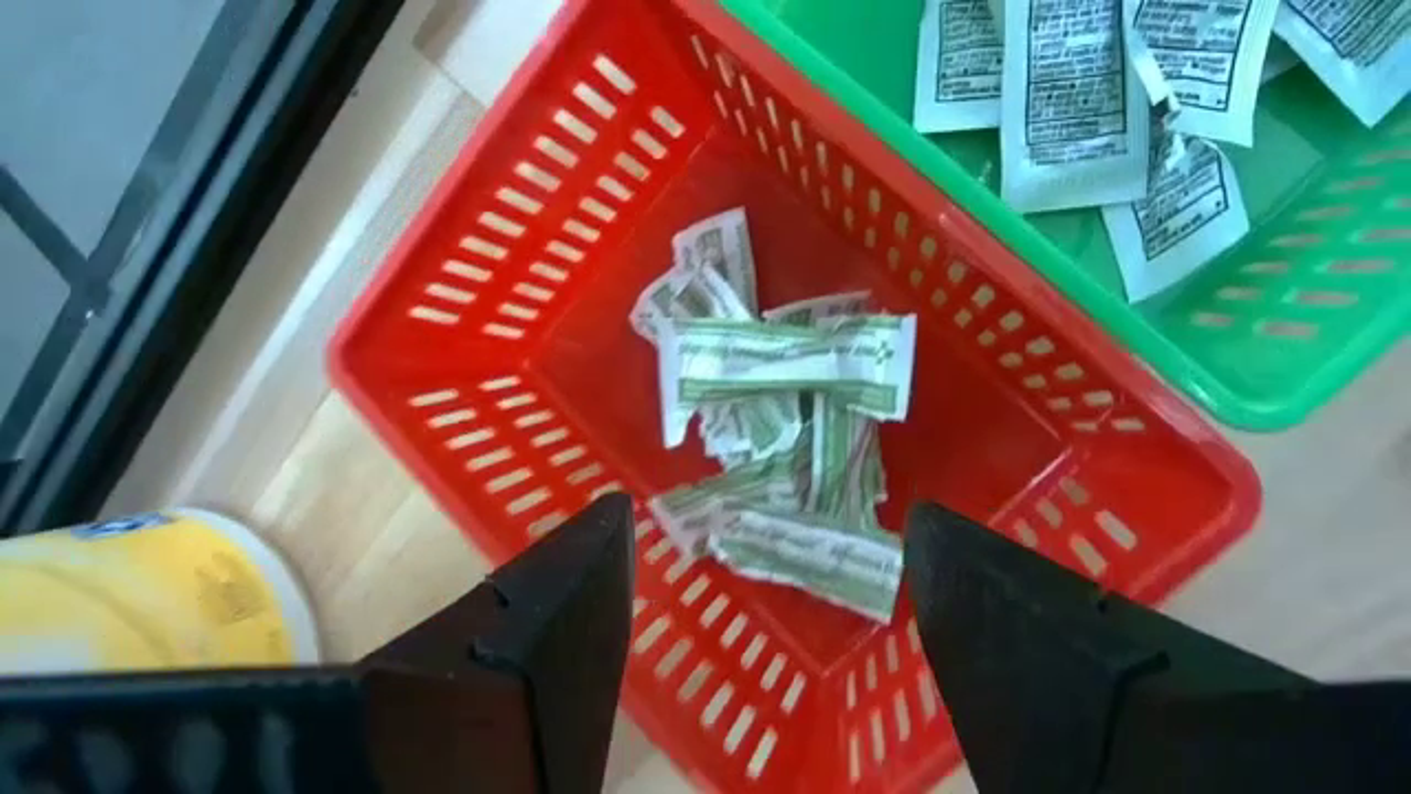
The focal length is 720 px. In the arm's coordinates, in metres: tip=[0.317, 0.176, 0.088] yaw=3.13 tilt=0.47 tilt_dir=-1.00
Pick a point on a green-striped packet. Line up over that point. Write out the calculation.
Green-striped packet: at (785, 550)
Where the gripper would land: (825, 494)
Error right in the image: about -0.010 m
Error up in the image: about -0.014 m
Image right, in the arm's axes = (cos(yaw), sin(yaw)) = (cos(3.13), sin(3.13)) = (-1.000, 0.012)
Image up, in the arm's axes = (-sin(yaw), cos(yaw)) = (-0.012, -1.000)
Move = error right * image right + error up * image up = -0.010 * (-1.000, 0.012) + (-0.014) * (-0.012, -1.000) = (0.010, 0.014) m
Goal = tip + move = (0.317, 0.176) + (0.010, 0.014) = (0.327, 0.190) m
Distance to move = sqrt(0.010^2 + 0.014^2) = 0.017 m
Lined up to begin with (within 0.02 m)? 0.017 < 0.02, so yes
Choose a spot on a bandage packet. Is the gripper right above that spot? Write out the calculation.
Bandage packet: at (1173, 230)
Where the gripper would land: (825, 494)
Error right in the image: about 0.074 m
Error up in the image: about 0.057 m
Image right, in the arm's axes = (cos(yaw), sin(yaw)) = (cos(3.13), sin(3.13)) = (-1.000, 0.012)
Image up, in the arm's axes = (-sin(yaw), cos(yaw)) = (-0.012, -1.000)
Move = error right * image right + error up * image up = 0.074 * (-1.000, 0.012) + 0.057 * (-0.012, -1.000) = (-0.075, -0.056) m
Goal = tip + move = (0.317, 0.176) + (-0.075, -0.056) = (0.242, 0.120) m
Distance to move = sqrt((-0.075)^2 + (-0.056)^2) = 0.094 m
Lined up (within 0.02 m)? 0.094 >= 0.02, so no
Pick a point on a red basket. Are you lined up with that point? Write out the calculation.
Red basket: at (653, 129)
Where the gripper would land: (825, 494)
Error right in the image: about -0.040 m
Error up in the image: about 0.090 m
Image right, in the arm's axes = (cos(yaw), sin(yaw)) = (cos(3.13), sin(3.13)) = (-1.000, 0.012)
Image up, in the arm's axes = (-sin(yaw), cos(yaw)) = (-0.012, -1.000)
Move = error right * image right + error up * image up = -0.040 * (-1.000, 0.012) + 0.090 * (-0.012, -1.000) = (0.039, -0.090) m
Goal = tip + move = (0.317, 0.176) + (0.039, -0.090) = (0.356, 0.086) m
Distance to move = sqrt(0.039^2 + (-0.090)^2) = 0.098 m
Lined up (within 0.02 m)? 0.098 >= 0.02, so no
